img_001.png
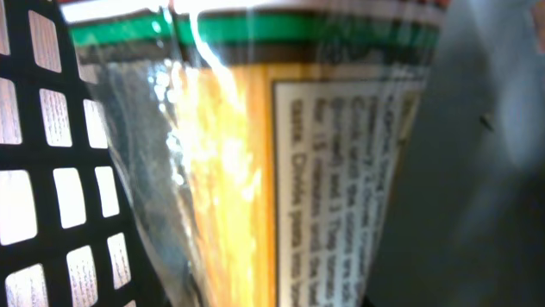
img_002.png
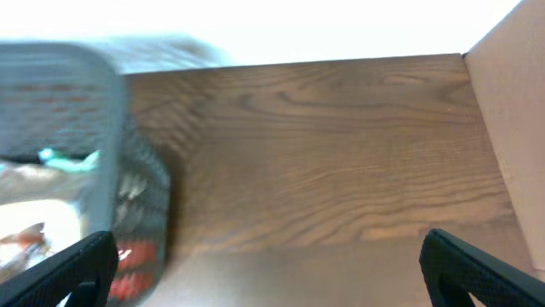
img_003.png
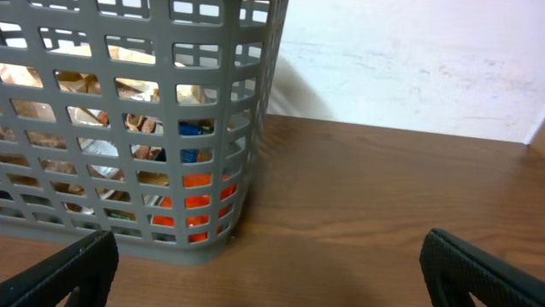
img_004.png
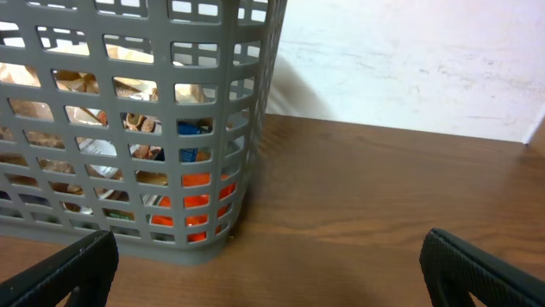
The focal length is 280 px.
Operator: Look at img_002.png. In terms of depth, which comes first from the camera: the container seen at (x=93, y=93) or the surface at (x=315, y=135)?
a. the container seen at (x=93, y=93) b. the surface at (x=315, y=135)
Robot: a. the container seen at (x=93, y=93)
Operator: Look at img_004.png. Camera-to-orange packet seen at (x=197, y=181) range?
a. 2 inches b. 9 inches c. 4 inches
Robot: b. 9 inches
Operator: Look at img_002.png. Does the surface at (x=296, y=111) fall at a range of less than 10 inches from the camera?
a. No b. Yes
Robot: a. No
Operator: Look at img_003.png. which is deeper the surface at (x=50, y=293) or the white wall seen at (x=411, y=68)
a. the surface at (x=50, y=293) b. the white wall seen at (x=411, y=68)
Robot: b. the white wall seen at (x=411, y=68)
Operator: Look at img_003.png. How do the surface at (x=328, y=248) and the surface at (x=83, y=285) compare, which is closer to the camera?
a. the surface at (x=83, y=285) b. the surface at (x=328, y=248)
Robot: a. the surface at (x=83, y=285)
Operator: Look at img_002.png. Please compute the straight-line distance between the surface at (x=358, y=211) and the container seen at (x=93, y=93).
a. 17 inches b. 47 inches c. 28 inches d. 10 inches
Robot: a. 17 inches
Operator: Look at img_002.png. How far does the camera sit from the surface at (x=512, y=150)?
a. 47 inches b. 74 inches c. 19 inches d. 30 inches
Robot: c. 19 inches
